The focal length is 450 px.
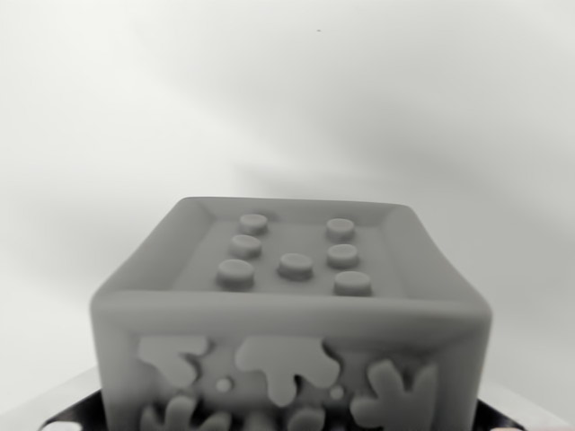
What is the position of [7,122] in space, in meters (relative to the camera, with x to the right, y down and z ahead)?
(-0.097, -0.032, 0.155)

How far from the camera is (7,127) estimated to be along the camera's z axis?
155mm

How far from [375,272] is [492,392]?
0.032m

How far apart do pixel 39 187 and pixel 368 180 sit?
4.55 inches

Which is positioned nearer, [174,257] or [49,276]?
[174,257]

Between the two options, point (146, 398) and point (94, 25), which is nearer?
point (146, 398)

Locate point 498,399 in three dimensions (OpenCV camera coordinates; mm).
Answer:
(37, 33, 83)

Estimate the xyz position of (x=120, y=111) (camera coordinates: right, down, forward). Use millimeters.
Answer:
(-58, -35, 153)

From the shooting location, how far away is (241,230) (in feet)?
0.317

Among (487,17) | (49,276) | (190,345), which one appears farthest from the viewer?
(49,276)

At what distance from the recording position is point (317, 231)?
9.9cm

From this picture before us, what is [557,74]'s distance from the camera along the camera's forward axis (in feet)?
0.483

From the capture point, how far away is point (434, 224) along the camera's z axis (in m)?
0.162

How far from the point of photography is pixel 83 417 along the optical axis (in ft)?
0.262

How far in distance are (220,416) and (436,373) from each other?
1.36 inches

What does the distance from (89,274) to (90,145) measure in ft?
0.158

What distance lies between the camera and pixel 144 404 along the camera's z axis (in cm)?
7.4

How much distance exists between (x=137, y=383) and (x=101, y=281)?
109 mm

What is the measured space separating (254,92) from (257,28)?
20 mm

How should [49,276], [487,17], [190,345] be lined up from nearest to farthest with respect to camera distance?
[190,345] < [487,17] < [49,276]

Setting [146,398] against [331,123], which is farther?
[331,123]

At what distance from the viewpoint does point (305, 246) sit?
0.300ft

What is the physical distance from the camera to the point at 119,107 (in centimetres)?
15.3
